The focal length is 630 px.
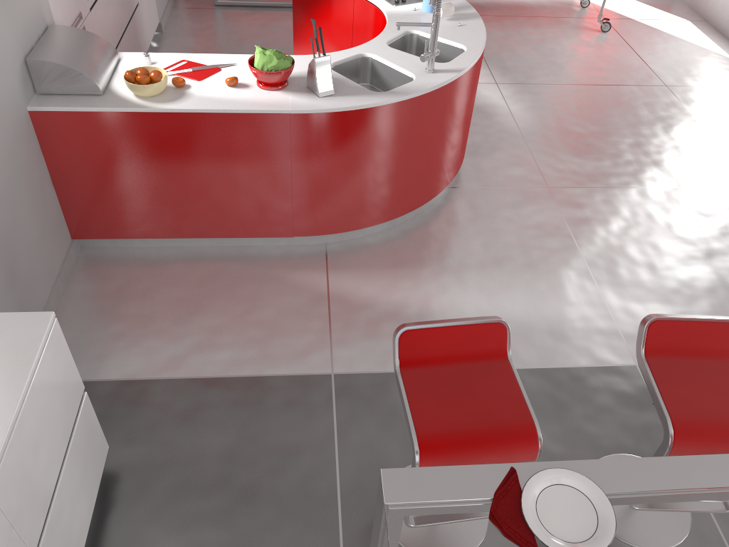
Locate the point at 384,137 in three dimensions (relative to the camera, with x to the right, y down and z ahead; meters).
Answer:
(0.11, -0.70, 3.27)

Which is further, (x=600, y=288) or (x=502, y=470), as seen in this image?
(x=600, y=288)

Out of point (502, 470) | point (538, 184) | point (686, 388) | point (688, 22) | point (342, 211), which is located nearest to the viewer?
point (502, 470)

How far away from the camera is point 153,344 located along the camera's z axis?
3045 mm

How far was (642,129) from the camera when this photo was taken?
4.86 metres

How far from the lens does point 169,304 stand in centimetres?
324

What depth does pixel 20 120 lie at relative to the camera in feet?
9.29

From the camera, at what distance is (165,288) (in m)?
3.32

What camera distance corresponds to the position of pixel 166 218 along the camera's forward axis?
133 inches

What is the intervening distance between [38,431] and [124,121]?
1.64 metres

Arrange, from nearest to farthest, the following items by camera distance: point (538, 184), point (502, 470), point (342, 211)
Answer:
1. point (502, 470)
2. point (342, 211)
3. point (538, 184)

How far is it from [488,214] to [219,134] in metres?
1.75

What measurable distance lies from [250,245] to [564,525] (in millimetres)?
2550

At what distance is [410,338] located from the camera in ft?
6.79

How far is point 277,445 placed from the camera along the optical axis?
105 inches

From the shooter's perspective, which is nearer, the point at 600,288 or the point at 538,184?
the point at 600,288

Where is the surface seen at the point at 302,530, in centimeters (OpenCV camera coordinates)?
(-24, 98, 242)

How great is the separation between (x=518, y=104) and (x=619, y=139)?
2.71 ft

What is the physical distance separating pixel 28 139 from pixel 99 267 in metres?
0.78

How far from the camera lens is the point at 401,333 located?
2.06 m

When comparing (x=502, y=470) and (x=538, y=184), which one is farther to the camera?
(x=538, y=184)

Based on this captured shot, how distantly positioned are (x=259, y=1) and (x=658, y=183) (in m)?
4.14

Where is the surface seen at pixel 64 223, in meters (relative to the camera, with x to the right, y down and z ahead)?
(-1.59, -0.27, 3.34)
